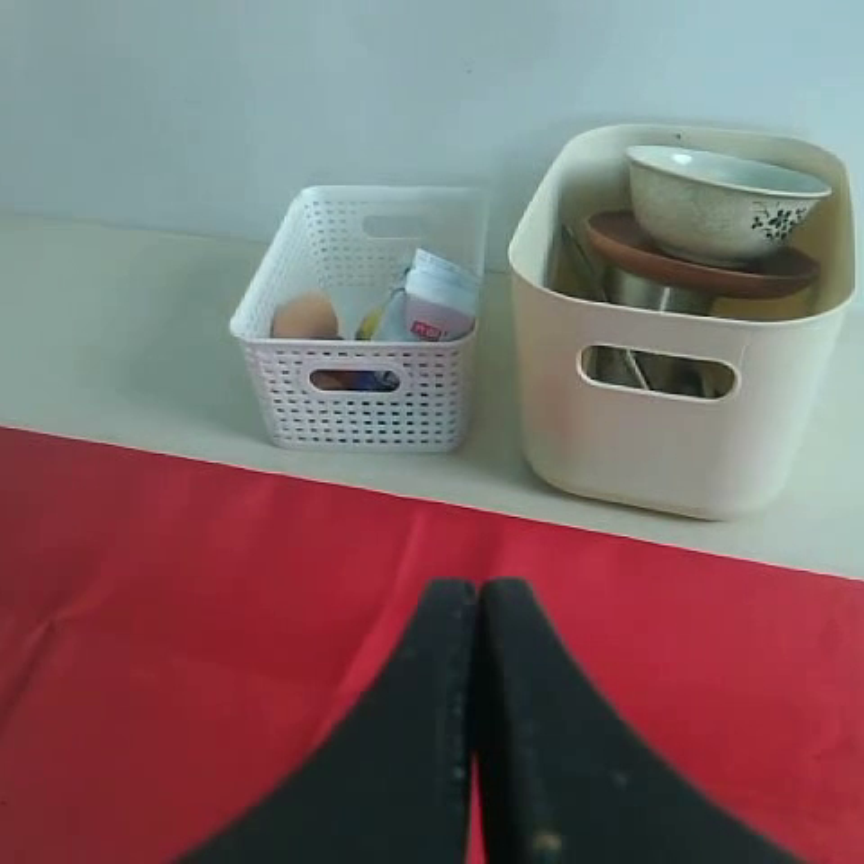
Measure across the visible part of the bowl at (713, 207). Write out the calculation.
Actual size ≈ 9.7 cm
Edges: (633, 193), (795, 225)
Size in pixels = √((795 − 633)² + (225 − 193)²) = 165 px
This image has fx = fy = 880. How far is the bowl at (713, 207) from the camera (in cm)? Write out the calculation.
Depth = focal length × actual size ÷ size in pixels = 880 × 9.7 ÷ 165 = 51.7 cm
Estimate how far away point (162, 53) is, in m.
0.721
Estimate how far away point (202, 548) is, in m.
0.497
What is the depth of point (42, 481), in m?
0.542
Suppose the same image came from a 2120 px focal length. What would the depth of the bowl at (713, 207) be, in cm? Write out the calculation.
Depth = focal length × actual size ÷ size in pixels = 2120 × 9.7 ÷ 165 = 124.6 cm
